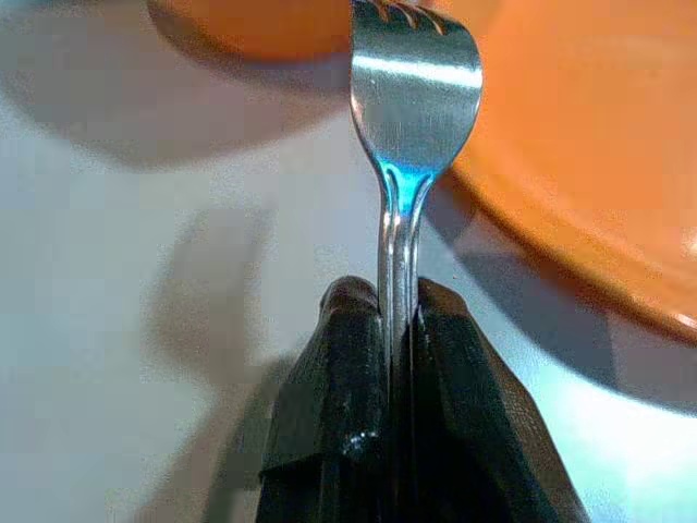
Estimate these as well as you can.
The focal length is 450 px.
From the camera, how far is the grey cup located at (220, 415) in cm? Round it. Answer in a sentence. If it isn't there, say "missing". missing
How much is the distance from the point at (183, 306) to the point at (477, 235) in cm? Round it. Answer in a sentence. That's roughly 9cm.
